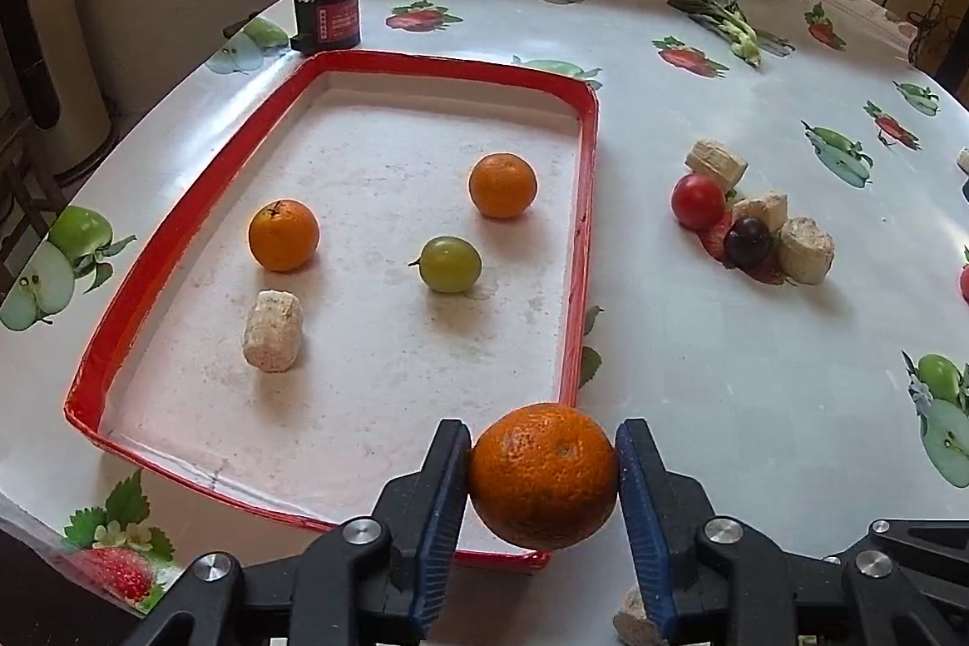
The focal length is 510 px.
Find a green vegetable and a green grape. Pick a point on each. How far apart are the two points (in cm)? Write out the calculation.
Green vegetable: at (721, 14), depth ≈ 51.7 cm
Green grape: at (451, 264), depth ≈ 22.1 cm
Difference in the image plane ≈ 41.5 cm
Depth difference = 51.7 - 22.1 = 29.6 cm
Distance = sqrt(difference in the image plane^2 + depth difference^2) = sqrt(41.5^2 + 29.6^2) = 51.0 cm
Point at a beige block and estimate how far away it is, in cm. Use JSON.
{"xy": [274, 330], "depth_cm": 18.3}
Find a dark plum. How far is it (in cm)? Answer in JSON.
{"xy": [748, 241], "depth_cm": 26.3}
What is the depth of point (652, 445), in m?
0.11
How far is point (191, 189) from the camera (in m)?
0.22
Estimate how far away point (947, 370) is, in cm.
25.0
